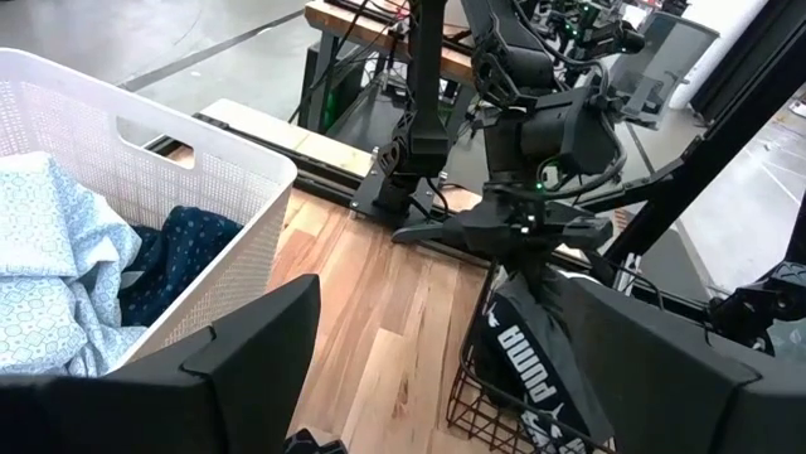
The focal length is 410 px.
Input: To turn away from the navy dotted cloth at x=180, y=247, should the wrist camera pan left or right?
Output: right
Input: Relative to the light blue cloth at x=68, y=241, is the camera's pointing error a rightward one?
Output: yes
